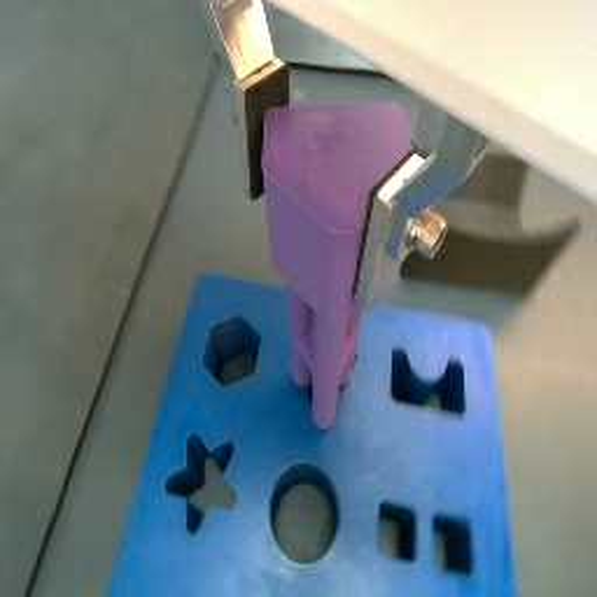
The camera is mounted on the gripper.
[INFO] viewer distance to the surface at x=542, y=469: 27.5 cm
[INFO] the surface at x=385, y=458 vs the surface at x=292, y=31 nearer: The surface at x=385, y=458
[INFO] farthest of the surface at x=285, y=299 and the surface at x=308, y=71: The surface at x=308, y=71
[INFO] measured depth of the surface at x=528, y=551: 25.4 cm
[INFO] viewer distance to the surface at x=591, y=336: 31.8 cm
